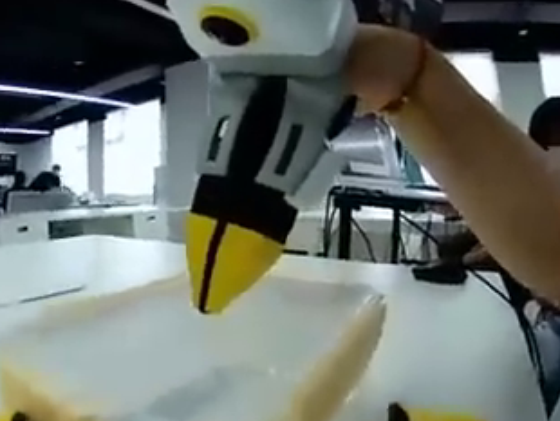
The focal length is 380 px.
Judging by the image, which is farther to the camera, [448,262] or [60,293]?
[448,262]

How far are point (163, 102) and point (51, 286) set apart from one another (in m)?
4.675

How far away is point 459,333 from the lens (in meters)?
0.359

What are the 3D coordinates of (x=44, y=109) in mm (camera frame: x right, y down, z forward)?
(-3608, -1669, 5002)

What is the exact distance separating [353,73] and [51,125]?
20.571 feet

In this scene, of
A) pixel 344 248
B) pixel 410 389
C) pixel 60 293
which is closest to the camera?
pixel 410 389

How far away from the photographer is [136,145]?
5073mm

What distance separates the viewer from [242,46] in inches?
6.11

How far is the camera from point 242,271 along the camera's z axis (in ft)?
0.583

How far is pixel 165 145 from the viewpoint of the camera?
14.958ft

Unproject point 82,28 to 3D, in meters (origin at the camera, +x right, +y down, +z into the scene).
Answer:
(-1.921, -1.923, 3.197)

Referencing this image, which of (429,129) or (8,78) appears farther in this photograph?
(8,78)

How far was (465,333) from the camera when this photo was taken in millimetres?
357

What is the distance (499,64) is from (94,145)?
5.656 meters

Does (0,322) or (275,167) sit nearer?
(275,167)

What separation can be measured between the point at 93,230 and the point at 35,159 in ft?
10.969

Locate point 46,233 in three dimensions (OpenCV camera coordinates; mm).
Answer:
(-1560, 144, 2214)

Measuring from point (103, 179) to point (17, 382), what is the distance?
570.1 centimetres

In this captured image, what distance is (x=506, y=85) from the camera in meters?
3.976

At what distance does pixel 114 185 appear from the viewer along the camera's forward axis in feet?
17.080

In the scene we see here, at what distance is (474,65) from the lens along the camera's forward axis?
4.072m

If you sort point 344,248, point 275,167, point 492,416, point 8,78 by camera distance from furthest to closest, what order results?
point 8,78 > point 344,248 > point 492,416 > point 275,167

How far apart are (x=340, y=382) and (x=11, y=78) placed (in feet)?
17.486
